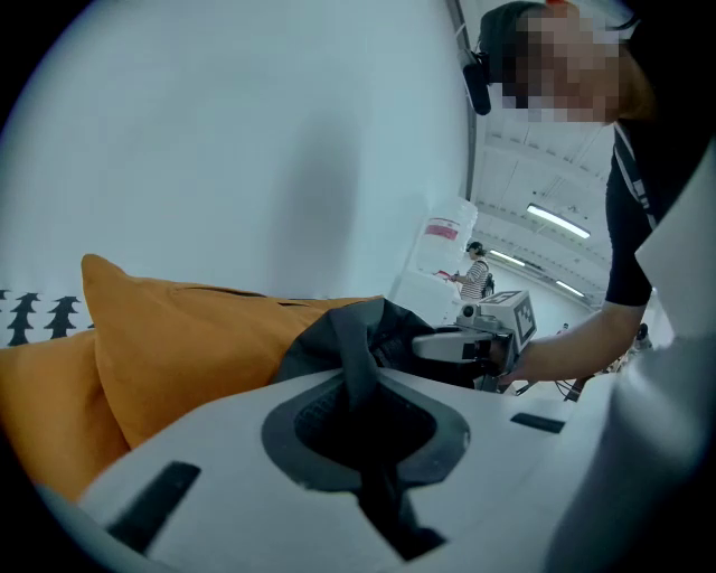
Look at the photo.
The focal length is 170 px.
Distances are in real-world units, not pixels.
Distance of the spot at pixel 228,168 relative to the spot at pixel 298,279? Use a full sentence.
Between the spot at pixel 298,279 and the spot at pixel 228,168, the distance is 26.8 cm.
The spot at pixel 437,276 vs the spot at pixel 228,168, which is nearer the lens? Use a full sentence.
Between the spot at pixel 437,276 and the spot at pixel 228,168, the one closer to the camera is the spot at pixel 228,168.
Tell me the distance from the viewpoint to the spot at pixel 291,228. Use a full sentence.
The spot at pixel 291,228 lies at roughly 32.8 cm from the camera.
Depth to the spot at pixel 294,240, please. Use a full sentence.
The distance between the lens and the spot at pixel 294,240 is 34.6 cm.
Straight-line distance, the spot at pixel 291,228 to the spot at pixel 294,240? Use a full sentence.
The spot at pixel 294,240 lies at a distance from the spot at pixel 291,228 of about 2.6 cm.
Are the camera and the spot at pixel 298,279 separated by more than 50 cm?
no
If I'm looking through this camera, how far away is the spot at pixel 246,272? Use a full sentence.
From where the picture was taken, the spot at pixel 246,272 is about 28.4 cm away.
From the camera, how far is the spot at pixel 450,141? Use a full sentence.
In camera coordinates, the spot at pixel 450,141 has a depth of 94.1 cm.
